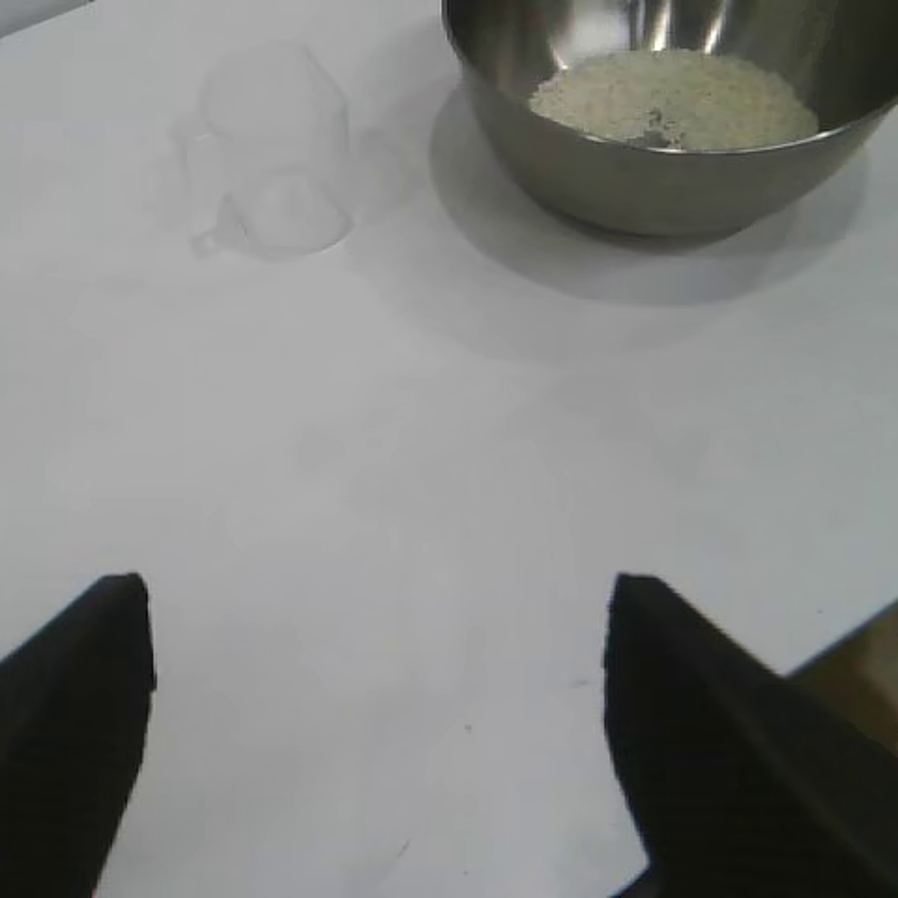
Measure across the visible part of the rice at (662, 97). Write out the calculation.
Actual size ≈ 13.4 cm
Endpoints: (541, 85), (813, 112)
Size in the image = √((813 − 541)² + (112 − 85)²) = 273 px
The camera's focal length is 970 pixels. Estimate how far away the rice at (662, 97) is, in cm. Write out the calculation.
Depth = focal length × actual size / size in the image = 970 × 13.4 / 273 = 47.6 cm
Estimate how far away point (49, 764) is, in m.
0.09
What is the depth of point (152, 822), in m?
0.33
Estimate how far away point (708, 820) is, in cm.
9.2
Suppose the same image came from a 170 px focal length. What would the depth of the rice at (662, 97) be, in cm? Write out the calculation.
Depth = focal length × actual size / size in the image = 170 × 13.4 / 273 = 8.3 cm
